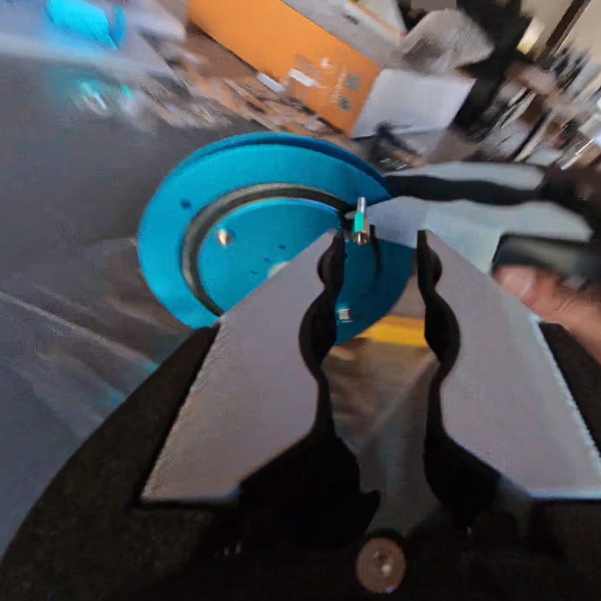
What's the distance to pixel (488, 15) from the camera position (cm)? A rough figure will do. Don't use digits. one hundred ninety-seven centimetres
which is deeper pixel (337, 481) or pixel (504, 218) pixel (337, 481)
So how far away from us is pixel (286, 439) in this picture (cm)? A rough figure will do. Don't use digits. seven centimetres
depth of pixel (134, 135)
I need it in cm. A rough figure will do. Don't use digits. thirty-six centimetres
